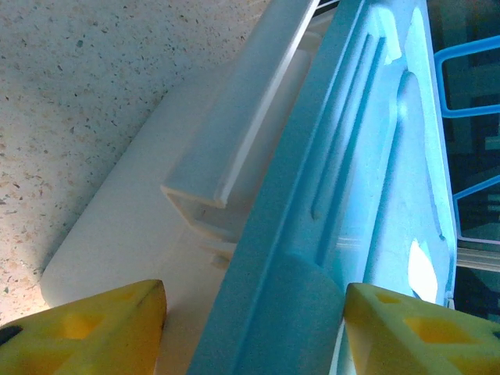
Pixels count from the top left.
Q: How far is the lid at x=367, y=156 from where the fingertips are? [meters]
A: 0.06 m
